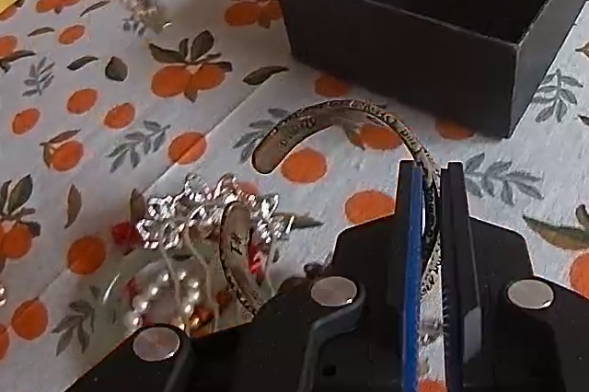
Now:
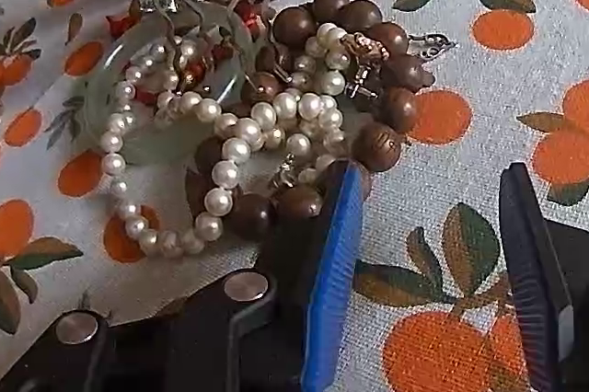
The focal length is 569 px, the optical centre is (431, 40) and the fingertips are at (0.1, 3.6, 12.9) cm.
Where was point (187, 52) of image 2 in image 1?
[192, 295]
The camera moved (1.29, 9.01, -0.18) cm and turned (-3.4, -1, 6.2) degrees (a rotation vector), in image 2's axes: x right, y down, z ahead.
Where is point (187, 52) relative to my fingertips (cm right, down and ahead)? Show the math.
Match in image 1: (192, 295)
Lens distortion: too large to triangulate
Depth ≈ 19.5 cm
Right of the camera ≈ -9.0 cm
Down from the camera ≈ 0.4 cm
From the fingertips = (right, down, depth) - fingertips = (-9.0, 0.4, 19.5) - (0.1, 3.6, 12.9) = (-9.1, -3.2, 6.6) cm
Between the fingers? no
